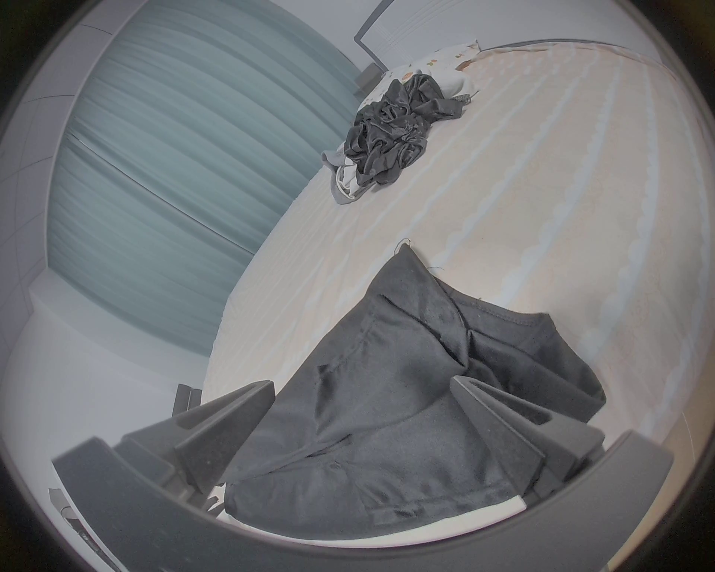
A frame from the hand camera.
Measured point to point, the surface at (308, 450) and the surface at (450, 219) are 30.5 cm apart.
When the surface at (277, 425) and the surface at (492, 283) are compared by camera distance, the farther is the surface at (277, 425).
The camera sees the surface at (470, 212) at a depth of 18.8 cm.
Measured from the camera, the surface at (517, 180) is 15.5 cm away.
